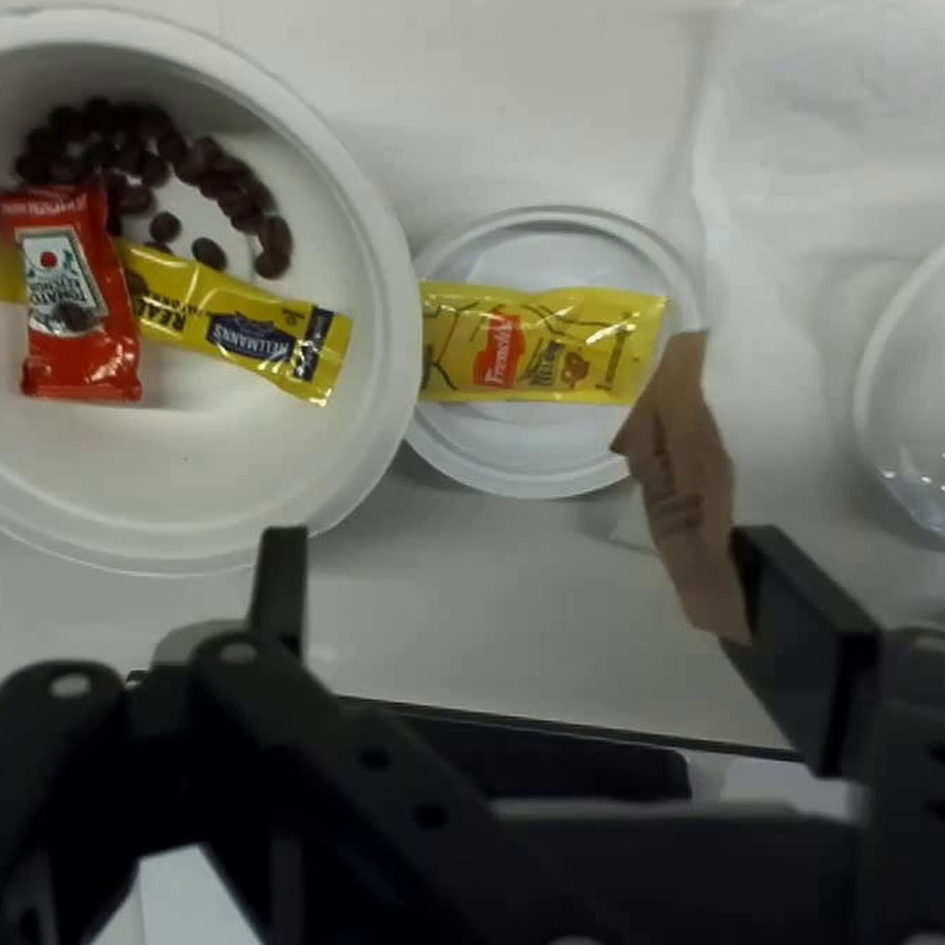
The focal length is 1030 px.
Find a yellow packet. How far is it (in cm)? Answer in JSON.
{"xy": [545, 344], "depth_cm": 28.1}
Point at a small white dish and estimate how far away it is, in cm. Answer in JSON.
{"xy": [545, 457], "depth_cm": 30.0}
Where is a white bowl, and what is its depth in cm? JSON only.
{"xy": [193, 477], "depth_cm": 29.9}
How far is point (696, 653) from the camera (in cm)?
35.0
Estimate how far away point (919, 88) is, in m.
0.246
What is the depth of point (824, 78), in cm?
24.8
